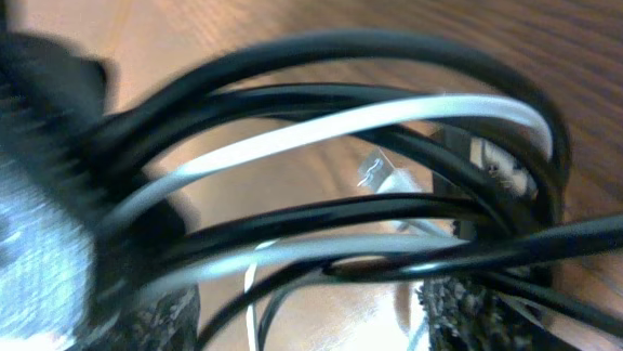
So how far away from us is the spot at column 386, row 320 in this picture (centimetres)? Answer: Approx. 16.1 centimetres.
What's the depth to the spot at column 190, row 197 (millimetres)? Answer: Approx. 310 millimetres.
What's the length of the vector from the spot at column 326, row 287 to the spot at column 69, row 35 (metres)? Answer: Approx. 0.638 metres.
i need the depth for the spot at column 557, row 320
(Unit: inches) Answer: Approx. 4.6 inches.
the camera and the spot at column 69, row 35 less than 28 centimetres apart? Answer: No.
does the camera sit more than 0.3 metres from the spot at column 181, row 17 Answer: Yes.
